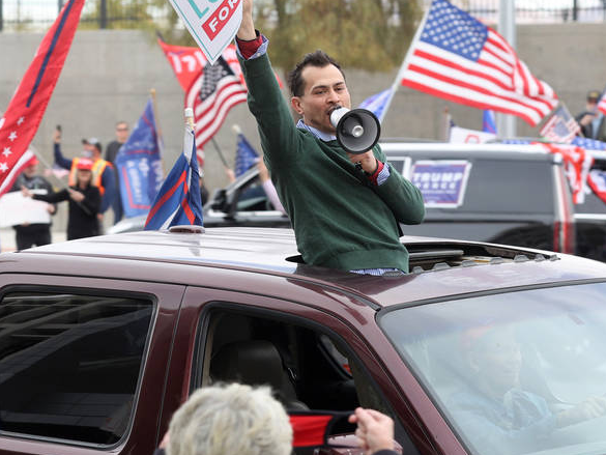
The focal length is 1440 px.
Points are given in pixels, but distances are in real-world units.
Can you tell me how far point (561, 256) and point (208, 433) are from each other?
2494 millimetres

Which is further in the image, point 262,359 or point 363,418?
point 262,359

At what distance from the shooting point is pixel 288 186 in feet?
15.3

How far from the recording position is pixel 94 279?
14.0 feet

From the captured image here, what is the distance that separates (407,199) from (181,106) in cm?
2625

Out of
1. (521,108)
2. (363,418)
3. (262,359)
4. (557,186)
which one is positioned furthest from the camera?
(521,108)

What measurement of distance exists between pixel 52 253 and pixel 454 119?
25.3 meters

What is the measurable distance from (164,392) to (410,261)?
4.00ft

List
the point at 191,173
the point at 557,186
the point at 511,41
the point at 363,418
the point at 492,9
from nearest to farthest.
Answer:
the point at 363,418, the point at 191,173, the point at 557,186, the point at 511,41, the point at 492,9

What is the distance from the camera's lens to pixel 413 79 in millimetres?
15510

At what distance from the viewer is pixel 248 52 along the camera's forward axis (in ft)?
15.4

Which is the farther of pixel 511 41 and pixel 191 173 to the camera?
pixel 511 41

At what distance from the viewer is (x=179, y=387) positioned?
3.94 metres

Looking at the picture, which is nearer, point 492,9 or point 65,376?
point 65,376

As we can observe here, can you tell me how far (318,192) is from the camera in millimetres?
4624

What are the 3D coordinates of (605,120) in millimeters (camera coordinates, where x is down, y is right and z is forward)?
(-1458, 4132, 19615)

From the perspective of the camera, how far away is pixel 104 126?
31733mm

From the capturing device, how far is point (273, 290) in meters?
3.96

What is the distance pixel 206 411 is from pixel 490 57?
13.8 m

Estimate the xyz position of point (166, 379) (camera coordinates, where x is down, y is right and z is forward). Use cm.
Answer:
(42, -37, 396)

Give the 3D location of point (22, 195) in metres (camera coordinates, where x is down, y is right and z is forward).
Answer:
(-0.36, -3.16, 16.31)

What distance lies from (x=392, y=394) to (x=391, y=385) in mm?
24

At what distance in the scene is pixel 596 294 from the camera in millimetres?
4335
